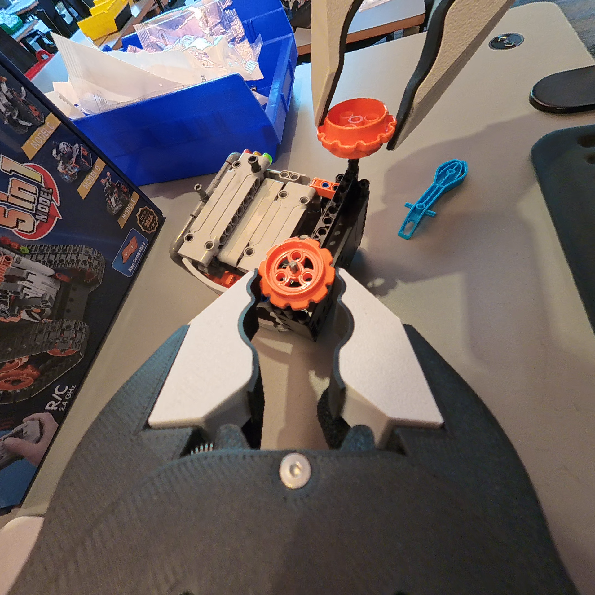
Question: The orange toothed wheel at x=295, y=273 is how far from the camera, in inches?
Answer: 5.0 in

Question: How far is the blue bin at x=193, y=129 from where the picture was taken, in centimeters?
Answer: 28.2 cm

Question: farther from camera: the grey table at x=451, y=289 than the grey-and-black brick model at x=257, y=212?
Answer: yes

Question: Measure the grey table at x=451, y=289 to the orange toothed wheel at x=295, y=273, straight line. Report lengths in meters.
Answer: 0.143 m

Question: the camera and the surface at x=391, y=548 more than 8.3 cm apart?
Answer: no

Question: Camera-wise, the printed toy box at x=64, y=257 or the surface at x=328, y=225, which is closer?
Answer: the surface at x=328, y=225

